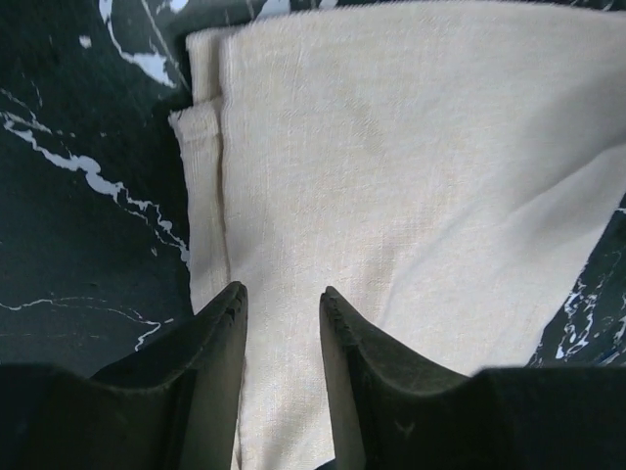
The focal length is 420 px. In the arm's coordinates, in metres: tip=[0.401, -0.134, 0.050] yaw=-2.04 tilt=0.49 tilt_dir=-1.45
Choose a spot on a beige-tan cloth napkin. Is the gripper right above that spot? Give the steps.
Beige-tan cloth napkin: at (415, 137)
Spot straight below the gripper: (254, 247)
Error right in the image: about 0.071 m
Error up in the image: about 0.035 m
Image right, in the arm's axes = (cos(yaw), sin(yaw)) = (cos(-2.04), sin(-2.04)) = (-0.452, -0.892)
Image up, in the arm's axes = (-sin(yaw), cos(yaw)) = (0.892, -0.452)
Move = error right * image right + error up * image up = 0.071 * (-0.452, -0.892) + 0.035 * (0.892, -0.452) = (-0.001, -0.079) m
New position = tip + move = (0.401, -0.134) + (-0.001, -0.079) = (0.400, -0.213) m
Distance to move = sqrt((-0.001)^2 + (-0.079)^2) = 0.079 m
Lined up (within 0.02 m)? 0.079 >= 0.02, so no
